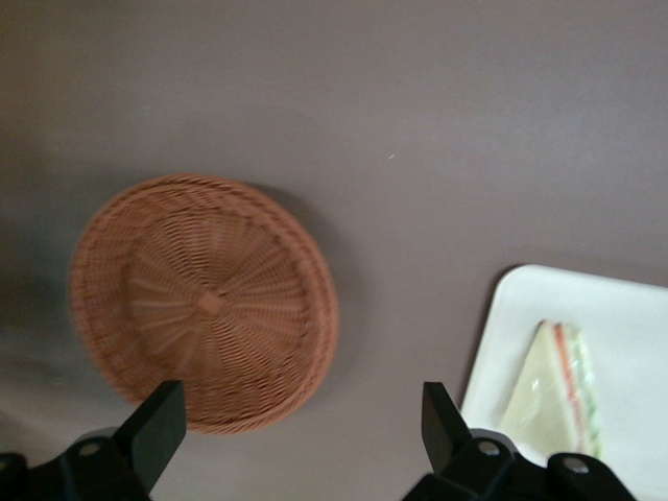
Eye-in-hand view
Tell me the distance between the camera and the spot at column 488, row 78. Report lengths in cm. Answer: Roughly 39.7cm from the viewpoint.
The sandwich at pixel column 557, row 390 closer than 94cm to the lens? Write 1 for yes and 0 for no. Answer: 1
How much distance separates the camera from the spot at column 285, row 282? Report lengths in cm. Answer: That's 45.0cm.
In this picture, how far from the camera is the basket at pixel column 204, row 303? Report lengths in cm. Answer: Its depth is about 46.5cm.
So how far away from us is the tray at pixel column 626, row 313 in this picture? Report lengths in cm. Answer: Roughly 43.9cm.
